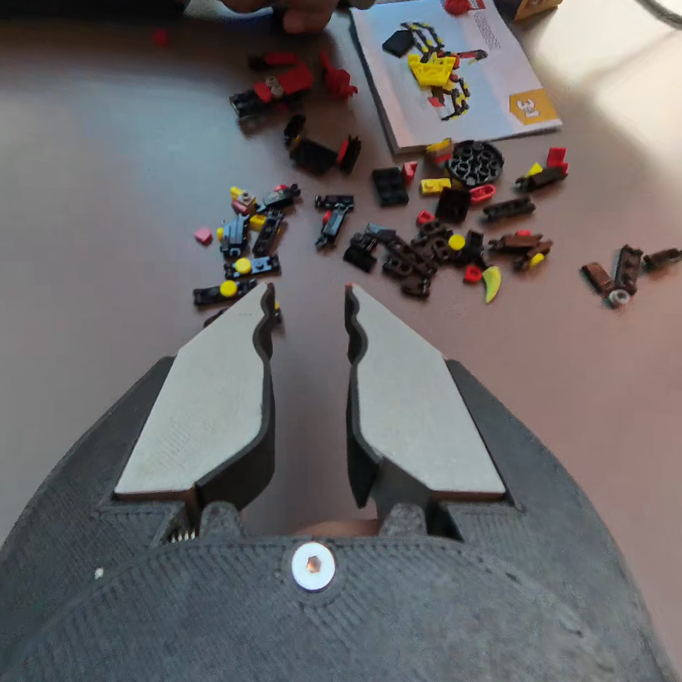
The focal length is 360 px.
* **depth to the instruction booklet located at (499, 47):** 0.241 meters
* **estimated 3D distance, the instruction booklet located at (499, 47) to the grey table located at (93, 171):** 0.277 meters
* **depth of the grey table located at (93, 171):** 0.199 meters
